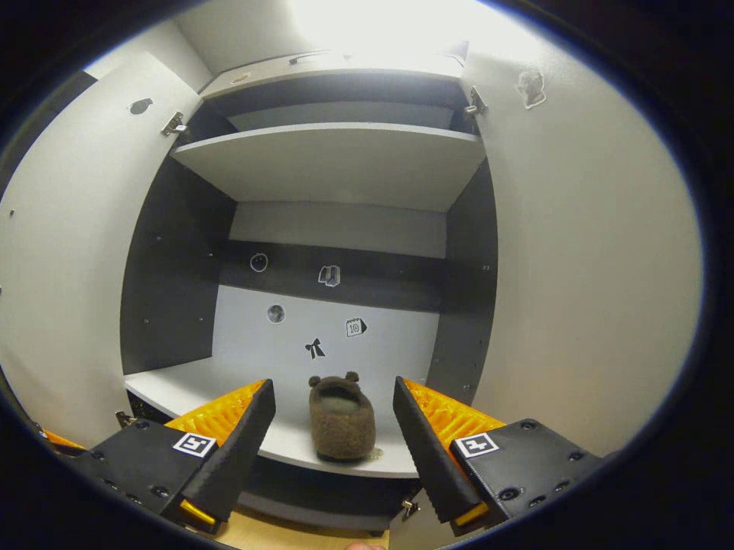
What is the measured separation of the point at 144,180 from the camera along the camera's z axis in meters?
0.227

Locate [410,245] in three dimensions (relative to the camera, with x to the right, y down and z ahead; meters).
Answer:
(0.089, -0.068, 0.489)

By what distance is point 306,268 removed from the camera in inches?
19.46

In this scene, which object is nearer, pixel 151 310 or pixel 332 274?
pixel 151 310

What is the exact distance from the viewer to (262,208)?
522 mm

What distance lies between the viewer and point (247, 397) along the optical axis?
10.5 cm

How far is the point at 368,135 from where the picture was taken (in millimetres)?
273

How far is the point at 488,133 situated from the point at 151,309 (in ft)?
1.833

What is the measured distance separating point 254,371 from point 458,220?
0.546 m

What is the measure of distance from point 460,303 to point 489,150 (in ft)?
0.801

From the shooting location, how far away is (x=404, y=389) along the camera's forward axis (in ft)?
0.412

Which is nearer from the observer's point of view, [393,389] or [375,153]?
[375,153]

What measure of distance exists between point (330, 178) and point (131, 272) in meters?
0.378

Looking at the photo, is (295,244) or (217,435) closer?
(217,435)

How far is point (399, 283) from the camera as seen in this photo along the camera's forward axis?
0.479 metres

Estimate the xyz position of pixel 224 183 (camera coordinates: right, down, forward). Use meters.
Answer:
(-0.287, -0.219, 0.409)

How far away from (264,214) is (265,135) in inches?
10.92

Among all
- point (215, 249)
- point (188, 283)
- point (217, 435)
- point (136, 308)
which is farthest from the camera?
point (215, 249)

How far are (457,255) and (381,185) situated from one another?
192mm

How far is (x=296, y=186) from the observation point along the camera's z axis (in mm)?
438

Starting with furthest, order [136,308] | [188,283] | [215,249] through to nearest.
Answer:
[215,249]
[188,283]
[136,308]

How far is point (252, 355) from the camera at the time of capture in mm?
468

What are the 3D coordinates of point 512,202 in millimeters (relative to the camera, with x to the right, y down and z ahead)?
(133, -73, 183)
